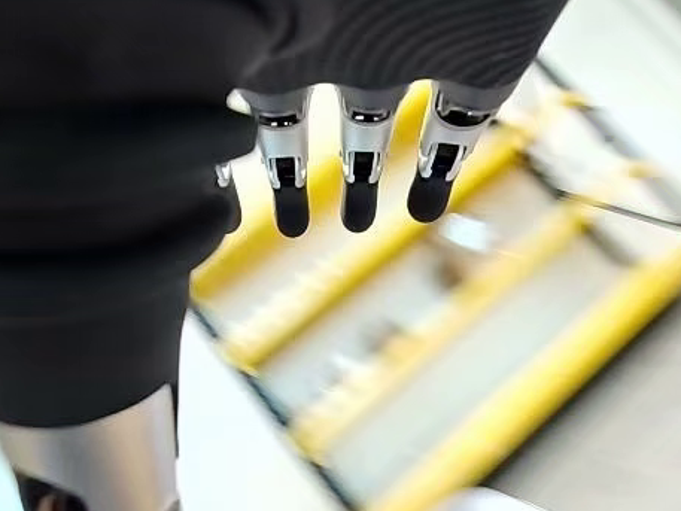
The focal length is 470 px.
how far away is the spot at pixel (x=175, y=335) from the camera in this shot
Answer: 72 millimeters
How far away from the viewer does the spot at pixel (x=154, y=301) sit?
Answer: 64 millimeters
At what distance from the camera does the spot at pixel (x=69, y=489) appear?
Answer: 74 millimeters
the depth at the spot at pixel (x=60, y=471)?
Answer: 72 millimeters
What distance separates the spot at pixel (x=467, y=42) from the camera?
Answer: 81 millimeters
Find the distance between the spot at pixel (x=175, y=335) and the spot at pixel (x=60, y=471).
Answer: 29 millimeters
Depth estimate for the spot at pixel (x=562, y=3), please.
Answer: 81 millimeters
